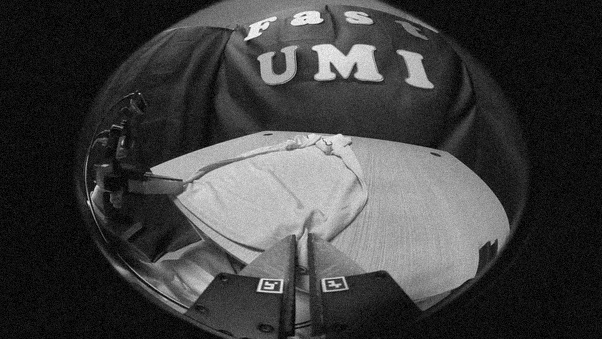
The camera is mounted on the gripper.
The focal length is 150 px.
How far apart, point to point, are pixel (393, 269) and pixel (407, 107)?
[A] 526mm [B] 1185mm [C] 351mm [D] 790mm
D
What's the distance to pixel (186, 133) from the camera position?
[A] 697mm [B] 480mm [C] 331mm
A
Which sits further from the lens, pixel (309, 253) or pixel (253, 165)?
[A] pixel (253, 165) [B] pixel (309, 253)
A
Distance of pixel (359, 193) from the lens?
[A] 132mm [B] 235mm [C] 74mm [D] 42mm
B
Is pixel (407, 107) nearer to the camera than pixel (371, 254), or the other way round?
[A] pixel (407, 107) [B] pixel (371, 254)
B
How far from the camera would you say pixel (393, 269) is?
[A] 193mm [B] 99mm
B
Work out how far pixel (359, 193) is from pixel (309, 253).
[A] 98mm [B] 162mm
B
